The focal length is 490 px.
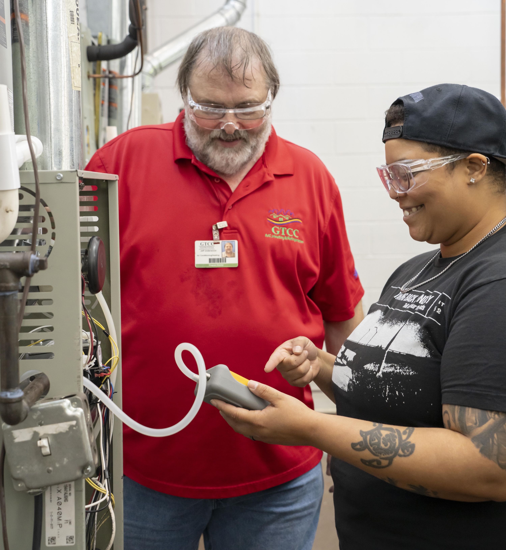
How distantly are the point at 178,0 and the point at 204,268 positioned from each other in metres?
2.42

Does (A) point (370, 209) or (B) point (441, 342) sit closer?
(B) point (441, 342)

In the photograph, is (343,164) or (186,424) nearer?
(186,424)

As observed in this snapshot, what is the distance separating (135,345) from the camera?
51.2 inches

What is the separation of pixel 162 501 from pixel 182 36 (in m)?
2.52

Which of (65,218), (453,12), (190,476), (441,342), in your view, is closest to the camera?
(65,218)

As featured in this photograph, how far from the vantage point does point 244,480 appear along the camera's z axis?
4.25 feet

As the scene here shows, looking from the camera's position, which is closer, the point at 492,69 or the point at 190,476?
the point at 190,476

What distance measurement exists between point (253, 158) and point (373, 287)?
1.96m

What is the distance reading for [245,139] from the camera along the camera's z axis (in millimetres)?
1369

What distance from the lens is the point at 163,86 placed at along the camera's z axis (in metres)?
3.10

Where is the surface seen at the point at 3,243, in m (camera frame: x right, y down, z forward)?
(-0.37, -0.05, 0.73)

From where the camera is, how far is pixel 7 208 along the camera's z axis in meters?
0.62

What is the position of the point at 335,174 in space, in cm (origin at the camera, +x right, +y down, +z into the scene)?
(51, -63, 310)

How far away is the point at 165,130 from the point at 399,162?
0.75 meters

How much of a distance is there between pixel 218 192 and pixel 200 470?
74cm

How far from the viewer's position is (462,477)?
0.76m

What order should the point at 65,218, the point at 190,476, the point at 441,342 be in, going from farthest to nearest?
the point at 190,476
the point at 441,342
the point at 65,218

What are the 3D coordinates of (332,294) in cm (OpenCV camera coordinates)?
(24, 6, 149)

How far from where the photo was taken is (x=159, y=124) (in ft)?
4.84

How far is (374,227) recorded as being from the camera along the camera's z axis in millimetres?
3115

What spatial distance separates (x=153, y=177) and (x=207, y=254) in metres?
0.26

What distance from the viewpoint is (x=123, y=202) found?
1.34 metres
